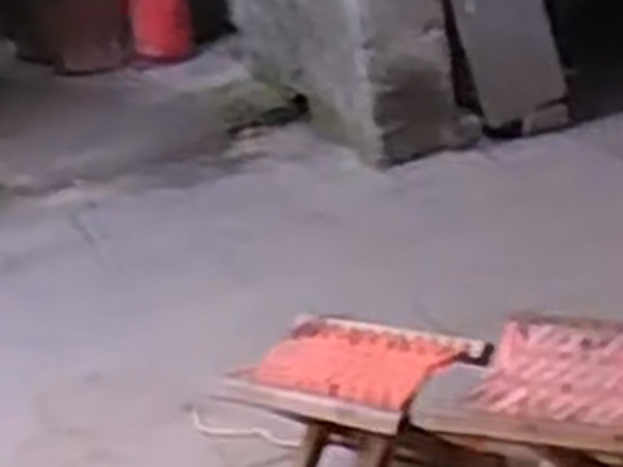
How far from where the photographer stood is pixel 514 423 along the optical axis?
59.40 inches

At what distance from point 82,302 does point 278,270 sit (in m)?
0.36

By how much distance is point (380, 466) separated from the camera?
1782mm

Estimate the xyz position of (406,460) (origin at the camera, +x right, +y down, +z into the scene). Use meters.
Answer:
(0.121, 0.290, 1.820)

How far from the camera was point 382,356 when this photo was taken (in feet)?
5.89

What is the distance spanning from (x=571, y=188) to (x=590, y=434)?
149.3 cm

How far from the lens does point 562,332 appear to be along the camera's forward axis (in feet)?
5.53

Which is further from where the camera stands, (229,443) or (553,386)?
(229,443)

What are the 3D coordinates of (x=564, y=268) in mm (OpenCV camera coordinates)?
(447, 63, 2528)

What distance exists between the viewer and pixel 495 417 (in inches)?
60.23

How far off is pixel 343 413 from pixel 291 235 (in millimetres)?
1079

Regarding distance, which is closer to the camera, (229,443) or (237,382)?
(237,382)

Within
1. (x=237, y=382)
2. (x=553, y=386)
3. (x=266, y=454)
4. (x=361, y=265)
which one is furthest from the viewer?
(x=361, y=265)

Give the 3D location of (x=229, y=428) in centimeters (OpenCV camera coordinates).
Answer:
(-11.8, 28.3, 206.9)

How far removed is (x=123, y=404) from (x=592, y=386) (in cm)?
84.9

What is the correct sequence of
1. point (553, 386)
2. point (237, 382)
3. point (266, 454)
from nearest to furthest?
1. point (553, 386)
2. point (237, 382)
3. point (266, 454)

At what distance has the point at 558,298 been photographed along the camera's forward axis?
2401 mm

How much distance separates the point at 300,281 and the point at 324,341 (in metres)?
0.72

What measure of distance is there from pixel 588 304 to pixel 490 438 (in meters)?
0.89

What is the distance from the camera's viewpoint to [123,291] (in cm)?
261.6

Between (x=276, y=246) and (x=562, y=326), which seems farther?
(x=276, y=246)

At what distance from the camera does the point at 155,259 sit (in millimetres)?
2734

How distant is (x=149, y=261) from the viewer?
107.83 inches
